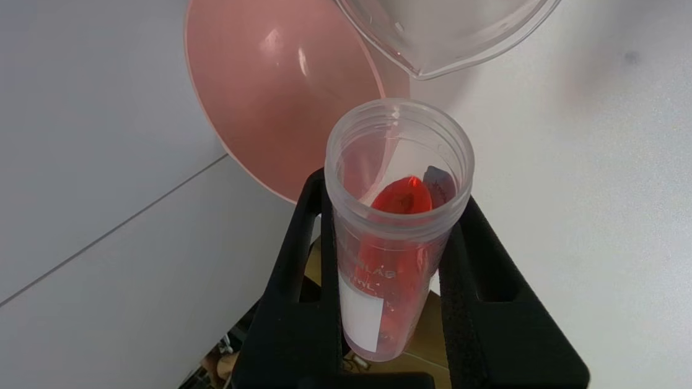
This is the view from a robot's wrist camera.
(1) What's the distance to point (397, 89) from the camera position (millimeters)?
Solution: ~199mm
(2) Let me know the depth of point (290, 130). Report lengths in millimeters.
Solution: ~303mm
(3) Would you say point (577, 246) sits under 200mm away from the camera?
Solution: no
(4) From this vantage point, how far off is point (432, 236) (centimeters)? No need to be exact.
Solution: ~9cm
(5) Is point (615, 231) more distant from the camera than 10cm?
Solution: yes
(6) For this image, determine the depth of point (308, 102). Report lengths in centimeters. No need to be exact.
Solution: ~30cm
